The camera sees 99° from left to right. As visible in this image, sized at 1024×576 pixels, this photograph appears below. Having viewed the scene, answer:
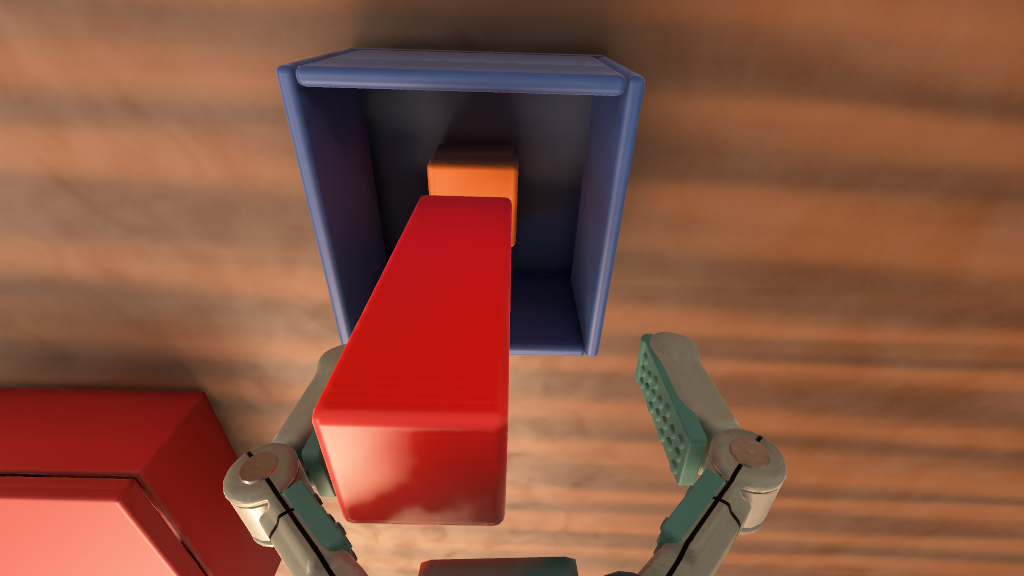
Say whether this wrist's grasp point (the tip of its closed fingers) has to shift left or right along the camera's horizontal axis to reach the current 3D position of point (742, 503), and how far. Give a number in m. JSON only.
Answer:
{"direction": "right", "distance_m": 0.042}

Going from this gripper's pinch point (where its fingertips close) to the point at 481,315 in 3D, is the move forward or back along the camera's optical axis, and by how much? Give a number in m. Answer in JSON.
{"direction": "back", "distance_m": 0.038}

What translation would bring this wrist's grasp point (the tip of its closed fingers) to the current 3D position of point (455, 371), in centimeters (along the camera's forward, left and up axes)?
(-5.1, 0.7, 0.6)

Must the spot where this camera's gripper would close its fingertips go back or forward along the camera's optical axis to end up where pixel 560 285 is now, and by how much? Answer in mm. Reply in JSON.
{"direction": "forward", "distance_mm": 78}

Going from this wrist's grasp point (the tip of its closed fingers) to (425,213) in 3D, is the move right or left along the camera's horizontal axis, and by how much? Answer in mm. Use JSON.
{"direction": "left", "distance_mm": 22}

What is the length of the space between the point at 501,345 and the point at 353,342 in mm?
25

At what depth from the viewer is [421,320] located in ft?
0.26

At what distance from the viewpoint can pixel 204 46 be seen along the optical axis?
0.535ft

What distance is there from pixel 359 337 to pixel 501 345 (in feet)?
0.08

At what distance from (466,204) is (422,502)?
0.263 ft

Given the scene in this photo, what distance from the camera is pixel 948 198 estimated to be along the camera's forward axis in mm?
193

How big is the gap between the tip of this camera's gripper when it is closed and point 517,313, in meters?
0.06

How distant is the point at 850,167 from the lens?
0.610 ft

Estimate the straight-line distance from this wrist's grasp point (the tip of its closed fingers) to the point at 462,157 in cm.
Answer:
7.8

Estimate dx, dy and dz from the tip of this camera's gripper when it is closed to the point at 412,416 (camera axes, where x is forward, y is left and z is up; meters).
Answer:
(-0.058, 0.012, 0.001)

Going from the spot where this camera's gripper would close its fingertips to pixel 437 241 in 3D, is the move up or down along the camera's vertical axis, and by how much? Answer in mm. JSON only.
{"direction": "up", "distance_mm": 30}

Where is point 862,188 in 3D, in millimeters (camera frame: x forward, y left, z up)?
(191, -154, 44)

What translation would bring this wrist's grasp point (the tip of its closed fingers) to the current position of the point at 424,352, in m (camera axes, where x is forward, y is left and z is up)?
(-0.047, 0.013, 0.008)

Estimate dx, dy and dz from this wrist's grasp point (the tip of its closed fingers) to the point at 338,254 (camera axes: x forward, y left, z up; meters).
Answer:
(0.026, 0.056, 0.030)

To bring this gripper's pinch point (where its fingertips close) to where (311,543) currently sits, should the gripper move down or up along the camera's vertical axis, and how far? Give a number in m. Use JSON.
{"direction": "down", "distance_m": 0.023}
